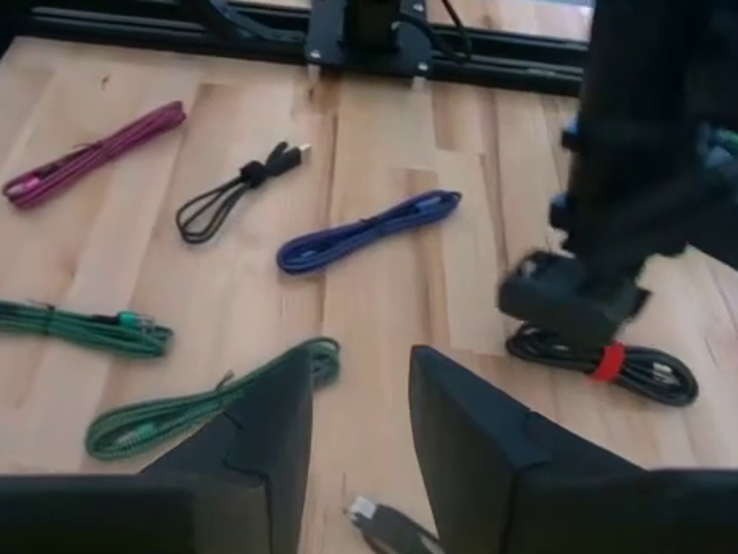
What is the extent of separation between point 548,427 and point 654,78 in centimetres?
21.7

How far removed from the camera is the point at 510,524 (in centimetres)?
6.7

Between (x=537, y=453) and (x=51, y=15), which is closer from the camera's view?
(x=537, y=453)

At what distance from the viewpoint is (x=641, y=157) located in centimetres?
25.7

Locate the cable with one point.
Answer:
(607, 369)

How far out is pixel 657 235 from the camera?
0.854ft

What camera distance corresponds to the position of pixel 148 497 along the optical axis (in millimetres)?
33

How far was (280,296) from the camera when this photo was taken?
378 millimetres

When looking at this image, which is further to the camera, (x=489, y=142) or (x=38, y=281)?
(x=489, y=142)

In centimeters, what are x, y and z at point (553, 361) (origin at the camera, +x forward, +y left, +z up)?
(37.5, -12.8, -5.9)

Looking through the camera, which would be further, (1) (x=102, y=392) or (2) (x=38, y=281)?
(2) (x=38, y=281)

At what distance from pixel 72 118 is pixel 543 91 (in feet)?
1.53

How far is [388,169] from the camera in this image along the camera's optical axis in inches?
18.35

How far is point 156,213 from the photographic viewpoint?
40.0cm

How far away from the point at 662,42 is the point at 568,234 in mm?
103

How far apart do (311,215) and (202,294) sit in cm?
11.3

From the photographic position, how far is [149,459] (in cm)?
30.1

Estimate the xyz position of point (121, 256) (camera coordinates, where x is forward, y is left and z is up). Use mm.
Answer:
(374, 188, 16)
